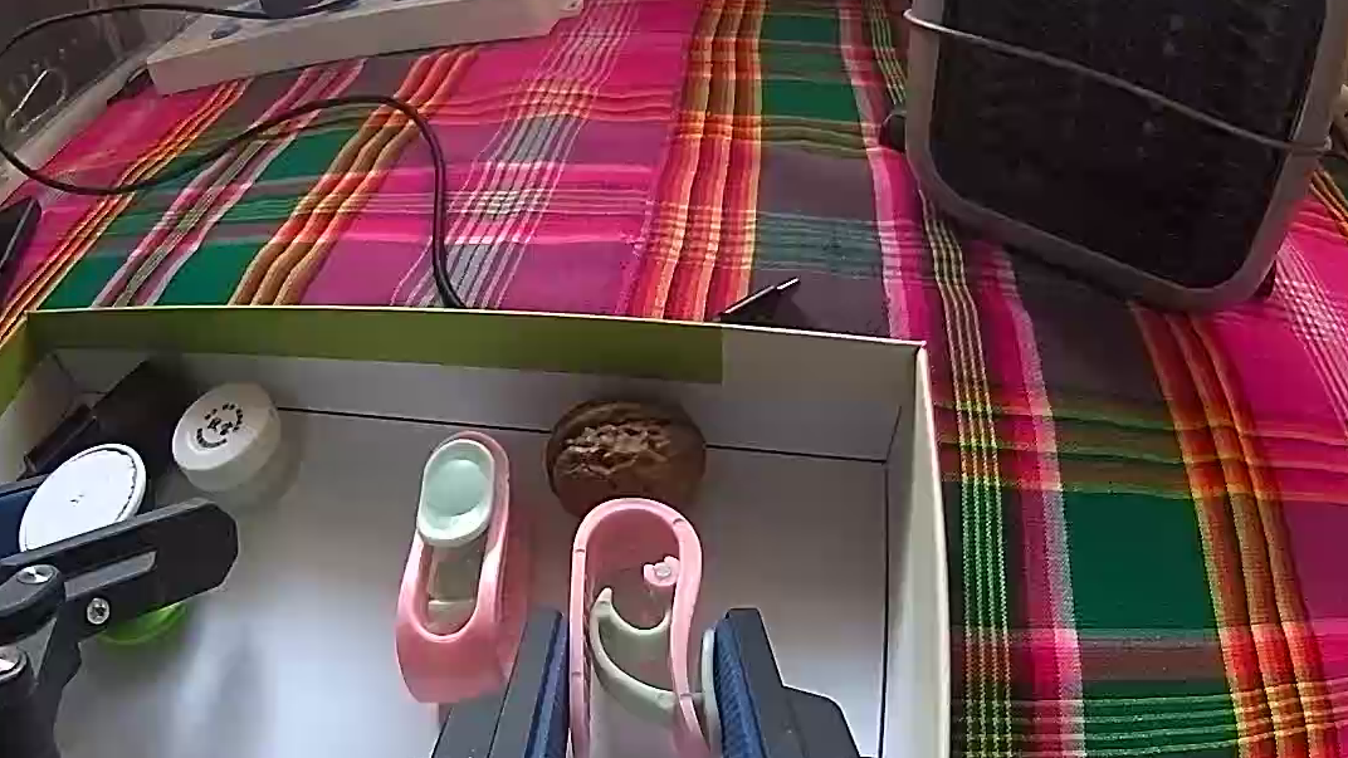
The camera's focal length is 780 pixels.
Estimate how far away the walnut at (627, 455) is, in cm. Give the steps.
True span ≈ 3.0 cm
Edges: (545, 461), (705, 450)
Span in pixels = √((705 - 545)² + (461 - 450)²) = 160 px
Distance = focal length · true span / span in pixels = 780 · 3.0 / 160 = 14.6 cm
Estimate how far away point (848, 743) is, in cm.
8.8
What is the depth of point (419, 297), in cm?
20.8
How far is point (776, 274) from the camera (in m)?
0.204
